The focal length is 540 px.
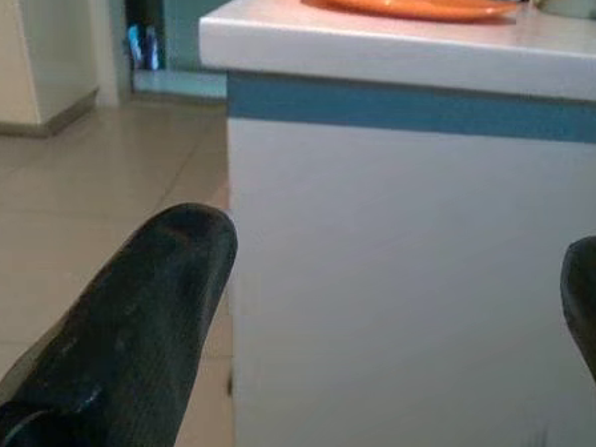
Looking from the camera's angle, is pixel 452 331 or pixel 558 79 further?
pixel 452 331

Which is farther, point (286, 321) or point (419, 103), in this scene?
point (286, 321)

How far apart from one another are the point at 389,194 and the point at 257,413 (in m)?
0.325

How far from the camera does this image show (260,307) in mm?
568

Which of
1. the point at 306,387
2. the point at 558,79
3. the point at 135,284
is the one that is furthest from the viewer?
the point at 306,387

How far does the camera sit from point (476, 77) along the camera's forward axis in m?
0.411

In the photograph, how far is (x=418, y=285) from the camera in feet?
1.780

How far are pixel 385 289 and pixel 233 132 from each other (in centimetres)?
21.9

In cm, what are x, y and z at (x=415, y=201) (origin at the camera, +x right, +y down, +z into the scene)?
(10.8, -2.0, 49.1)

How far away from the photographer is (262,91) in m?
0.437

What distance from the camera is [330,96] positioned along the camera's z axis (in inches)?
17.30

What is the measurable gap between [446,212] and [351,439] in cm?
33.2

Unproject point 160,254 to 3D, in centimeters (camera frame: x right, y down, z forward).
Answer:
(-2.0, 0.5, 8.1)

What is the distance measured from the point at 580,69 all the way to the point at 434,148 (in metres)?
0.130

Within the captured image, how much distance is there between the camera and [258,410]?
650 mm

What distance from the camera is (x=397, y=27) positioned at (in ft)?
1.461

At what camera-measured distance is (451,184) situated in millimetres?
479

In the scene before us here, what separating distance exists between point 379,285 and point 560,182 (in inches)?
7.78

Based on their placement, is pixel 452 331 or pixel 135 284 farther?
pixel 452 331

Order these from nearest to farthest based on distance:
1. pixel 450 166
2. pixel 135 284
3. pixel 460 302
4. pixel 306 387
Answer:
pixel 135 284, pixel 450 166, pixel 460 302, pixel 306 387

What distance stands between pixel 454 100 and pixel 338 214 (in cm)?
14.6

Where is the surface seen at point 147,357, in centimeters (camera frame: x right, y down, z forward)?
(-1.8, 1.7, 7.0)

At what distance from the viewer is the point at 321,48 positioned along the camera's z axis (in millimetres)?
406
